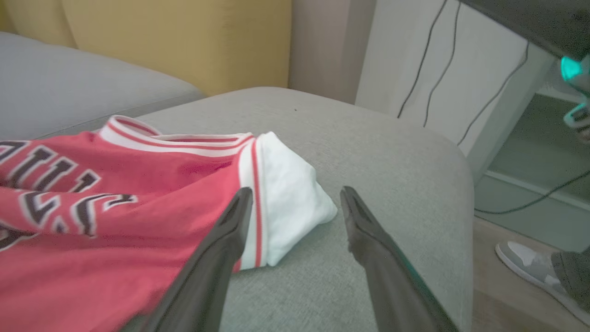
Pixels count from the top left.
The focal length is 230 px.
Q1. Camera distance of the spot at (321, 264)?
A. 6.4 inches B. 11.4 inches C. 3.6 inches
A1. A.

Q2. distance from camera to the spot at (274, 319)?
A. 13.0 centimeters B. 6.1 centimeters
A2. A.

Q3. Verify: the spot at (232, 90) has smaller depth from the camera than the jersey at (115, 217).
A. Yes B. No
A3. B.

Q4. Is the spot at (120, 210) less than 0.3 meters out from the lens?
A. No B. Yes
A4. B.

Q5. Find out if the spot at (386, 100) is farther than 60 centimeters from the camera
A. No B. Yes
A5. B.

